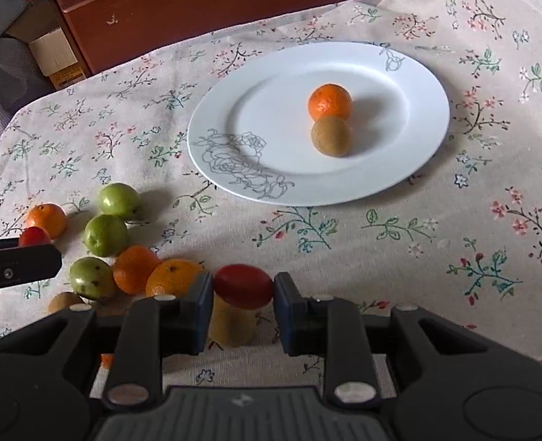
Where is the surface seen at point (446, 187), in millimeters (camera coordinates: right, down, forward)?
(112, -19, 227)

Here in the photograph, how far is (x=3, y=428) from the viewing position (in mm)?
42

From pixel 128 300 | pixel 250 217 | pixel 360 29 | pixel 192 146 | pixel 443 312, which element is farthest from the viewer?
pixel 360 29

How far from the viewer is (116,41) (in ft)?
1.369

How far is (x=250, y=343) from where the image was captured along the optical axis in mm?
193

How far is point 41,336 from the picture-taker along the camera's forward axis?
0.074 m

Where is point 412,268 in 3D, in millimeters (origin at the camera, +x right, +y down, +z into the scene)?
(77, 27, 200)

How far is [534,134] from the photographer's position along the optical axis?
0.775 ft

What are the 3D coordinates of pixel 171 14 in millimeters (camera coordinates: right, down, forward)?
(-115, -243, 400)

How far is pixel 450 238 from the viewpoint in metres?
0.206

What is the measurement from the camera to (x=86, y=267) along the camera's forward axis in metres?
0.218

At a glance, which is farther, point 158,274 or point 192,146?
point 192,146

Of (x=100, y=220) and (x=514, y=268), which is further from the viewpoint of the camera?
(x=100, y=220)

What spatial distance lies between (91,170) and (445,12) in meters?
0.395

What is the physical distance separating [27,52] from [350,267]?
0.637 metres

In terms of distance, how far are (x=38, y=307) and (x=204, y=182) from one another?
0.155m

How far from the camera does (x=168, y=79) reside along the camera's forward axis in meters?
0.396

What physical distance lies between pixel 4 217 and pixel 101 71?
24.1 cm

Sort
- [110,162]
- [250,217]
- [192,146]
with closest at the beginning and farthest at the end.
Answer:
[250,217] → [192,146] → [110,162]

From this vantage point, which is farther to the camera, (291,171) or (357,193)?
(291,171)

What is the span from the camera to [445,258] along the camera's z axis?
0.650ft

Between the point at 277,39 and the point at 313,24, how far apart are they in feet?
0.167
